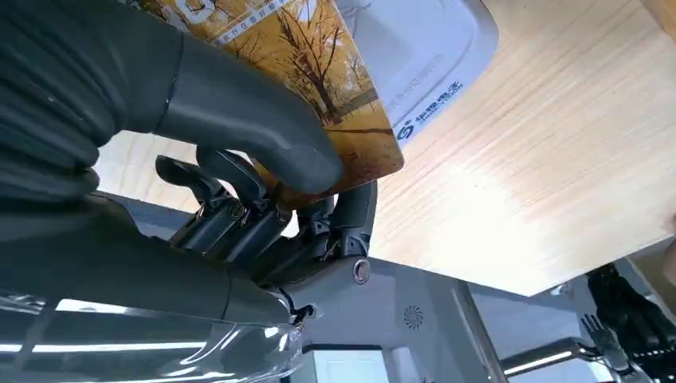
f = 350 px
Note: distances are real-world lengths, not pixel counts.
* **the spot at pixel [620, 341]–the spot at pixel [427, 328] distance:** 0.95m
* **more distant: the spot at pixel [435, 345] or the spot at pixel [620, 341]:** the spot at pixel [620, 341]
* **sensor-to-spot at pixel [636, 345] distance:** 1.55m
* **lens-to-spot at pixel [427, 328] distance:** 1.37m
